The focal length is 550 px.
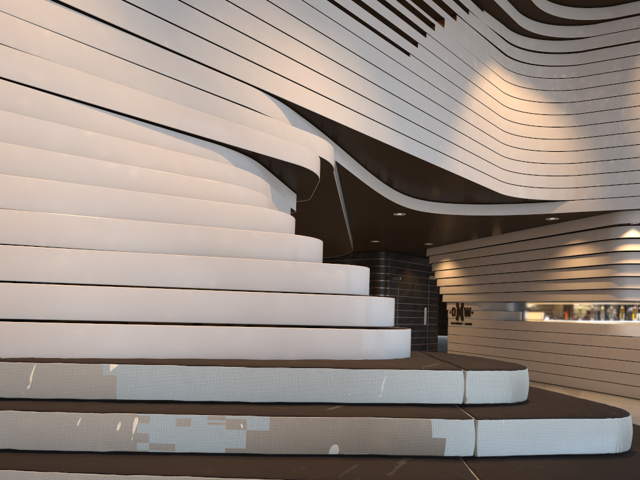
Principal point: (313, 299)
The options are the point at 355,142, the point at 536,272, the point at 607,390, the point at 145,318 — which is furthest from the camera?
the point at 536,272

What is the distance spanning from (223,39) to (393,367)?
283 centimetres

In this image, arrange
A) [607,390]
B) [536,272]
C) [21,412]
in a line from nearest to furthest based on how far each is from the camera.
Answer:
[21,412] < [607,390] < [536,272]

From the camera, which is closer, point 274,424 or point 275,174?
point 274,424

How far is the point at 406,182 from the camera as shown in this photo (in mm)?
7269

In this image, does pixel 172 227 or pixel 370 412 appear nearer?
pixel 370 412

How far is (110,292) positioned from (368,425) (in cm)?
141

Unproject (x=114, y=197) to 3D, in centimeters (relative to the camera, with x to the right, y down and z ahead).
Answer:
(-108, -55, 298)

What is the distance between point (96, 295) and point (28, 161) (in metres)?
0.84

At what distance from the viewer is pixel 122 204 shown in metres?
3.00

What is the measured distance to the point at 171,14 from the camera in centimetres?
368

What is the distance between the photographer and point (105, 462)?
214 centimetres

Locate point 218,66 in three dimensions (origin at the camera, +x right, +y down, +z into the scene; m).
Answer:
(-0.69, -1.68, 3.98)

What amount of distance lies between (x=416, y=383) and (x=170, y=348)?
1.18 metres

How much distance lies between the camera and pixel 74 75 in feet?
10.4

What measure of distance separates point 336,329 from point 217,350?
0.62 meters

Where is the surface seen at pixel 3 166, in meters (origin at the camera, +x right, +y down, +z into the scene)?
(-1.58, -0.68, 2.80)

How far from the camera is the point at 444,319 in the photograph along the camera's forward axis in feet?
41.8

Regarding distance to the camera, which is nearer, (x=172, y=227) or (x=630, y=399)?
(x=172, y=227)

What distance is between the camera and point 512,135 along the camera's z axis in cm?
790

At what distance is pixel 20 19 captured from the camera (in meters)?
2.98

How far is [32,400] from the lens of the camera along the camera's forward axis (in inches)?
95.9

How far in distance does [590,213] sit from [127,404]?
7.66 m
